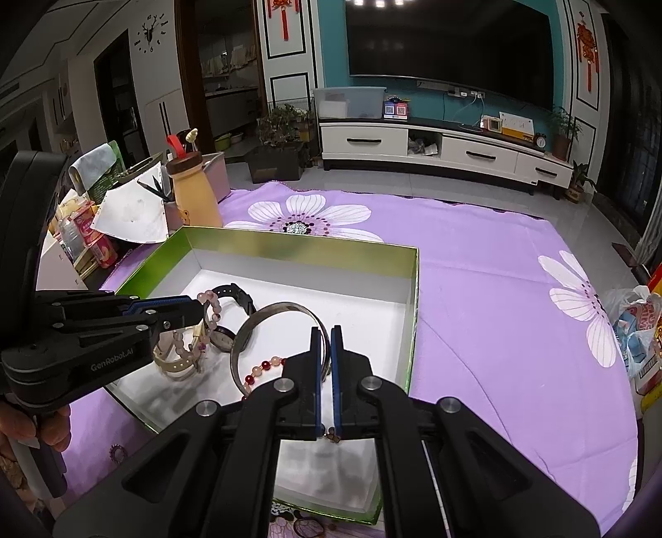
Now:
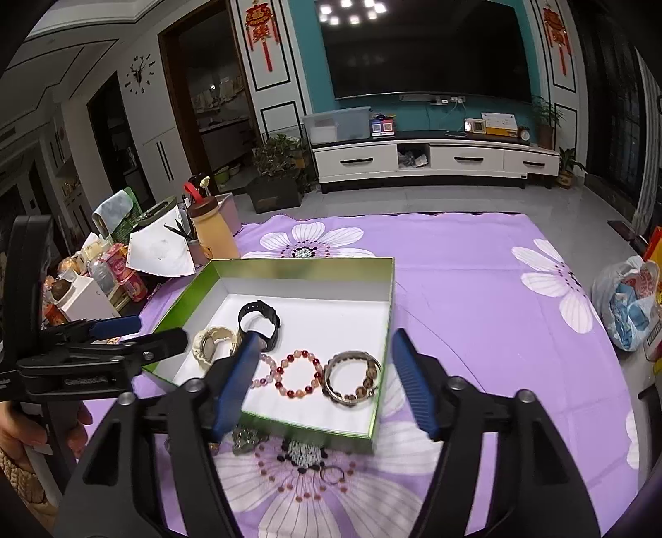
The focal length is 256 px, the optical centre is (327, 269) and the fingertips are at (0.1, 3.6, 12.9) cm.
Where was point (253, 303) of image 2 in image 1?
[226, 287]
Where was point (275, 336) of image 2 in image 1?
[249, 332]
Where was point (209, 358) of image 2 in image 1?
[165, 353]
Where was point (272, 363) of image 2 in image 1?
[240, 370]
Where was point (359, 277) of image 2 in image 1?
[365, 267]
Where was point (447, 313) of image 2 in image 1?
[469, 325]
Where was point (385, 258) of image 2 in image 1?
[404, 248]
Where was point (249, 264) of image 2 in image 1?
[229, 235]
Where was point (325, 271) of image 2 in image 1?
[322, 254]
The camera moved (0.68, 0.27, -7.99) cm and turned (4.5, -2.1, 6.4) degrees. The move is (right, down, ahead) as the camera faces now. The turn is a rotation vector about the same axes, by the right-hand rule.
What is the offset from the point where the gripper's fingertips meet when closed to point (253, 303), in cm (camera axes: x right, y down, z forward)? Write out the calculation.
Match in image 1: (226, 287)
Lens distortion: too large to triangulate
Depth ≈ 33.9 cm
Right of the camera ≈ -10.1 cm
Down from the camera ≈ 4.8 cm
From the fingertips = (right, down, depth) - fingertips = (-10.1, 4.8, 33.9) - (0.1, 3.6, 12.9) = (-10.2, 1.2, 21.0) cm
Would closing now pinch that exact spot? no
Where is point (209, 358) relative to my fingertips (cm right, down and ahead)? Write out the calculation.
Match in image 1: (165, 353)
Lens distortion: too large to triangulate
Depth ≈ 29.1 cm
Right of the camera ≈ -15.2 cm
Down from the camera ≈ 11.5 cm
From the fingertips = (right, down, depth) - fingertips = (-15.2, 11.5, 29.1) - (0.1, 3.6, 12.9) = (-15.3, 7.9, 16.2) cm
Would closing now pinch that exact spot? no
